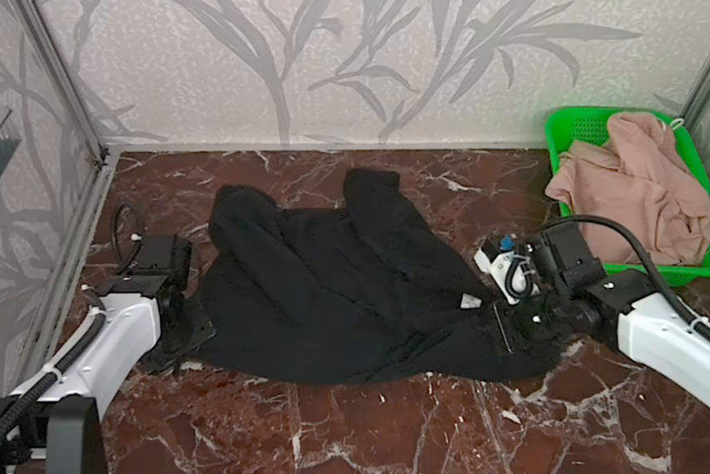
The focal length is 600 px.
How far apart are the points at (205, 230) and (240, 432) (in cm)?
38.1
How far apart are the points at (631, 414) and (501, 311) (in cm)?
31.7
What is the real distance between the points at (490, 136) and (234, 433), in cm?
76.7
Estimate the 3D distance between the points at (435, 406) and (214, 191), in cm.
58.2
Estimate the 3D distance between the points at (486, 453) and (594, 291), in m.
0.358
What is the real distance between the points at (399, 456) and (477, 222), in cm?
44.8
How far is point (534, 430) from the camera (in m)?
0.878
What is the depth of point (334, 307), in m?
0.976
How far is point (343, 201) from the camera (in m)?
1.130
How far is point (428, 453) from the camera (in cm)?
85.9
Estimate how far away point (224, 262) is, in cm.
105.2
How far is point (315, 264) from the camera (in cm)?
102.2
